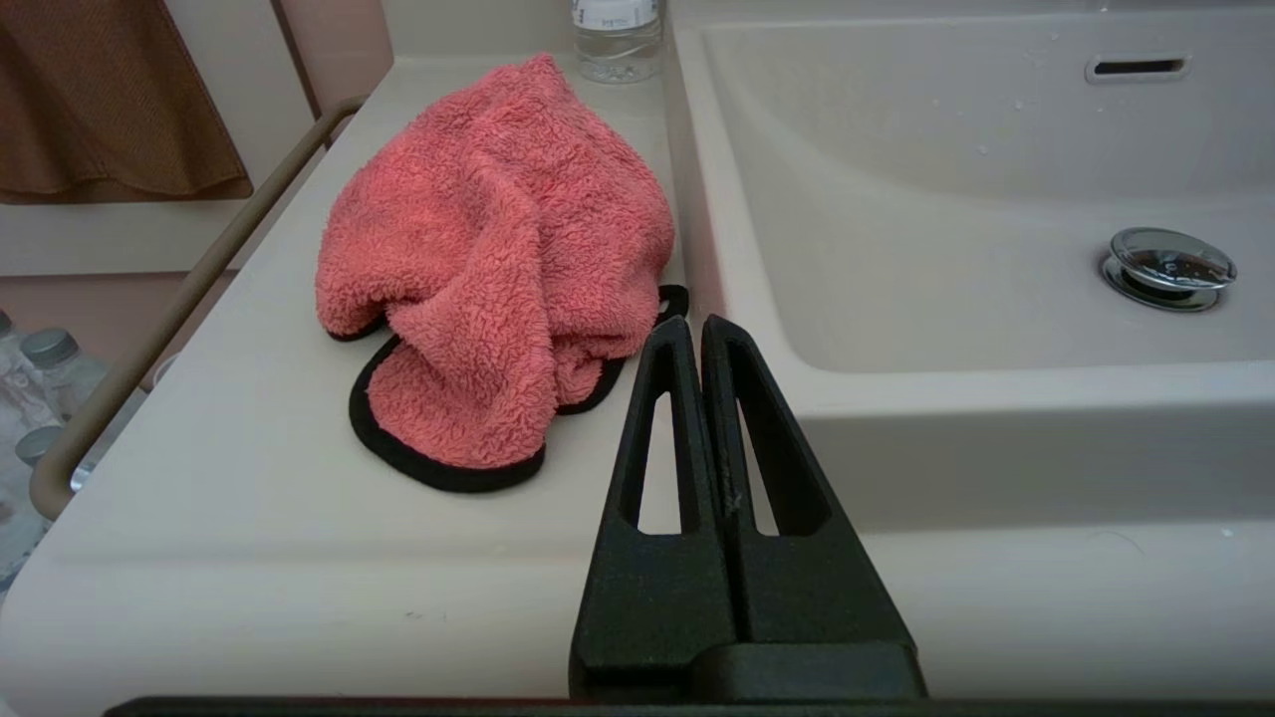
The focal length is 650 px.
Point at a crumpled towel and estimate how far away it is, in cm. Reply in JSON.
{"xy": [489, 259], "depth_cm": 20.9}
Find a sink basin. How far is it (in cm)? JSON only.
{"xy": [947, 259], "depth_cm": 41.8}
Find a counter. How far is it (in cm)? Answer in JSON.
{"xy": [250, 517], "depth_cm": 20.9}
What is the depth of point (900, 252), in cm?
42.1
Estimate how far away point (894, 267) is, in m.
0.41
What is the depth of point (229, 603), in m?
0.18
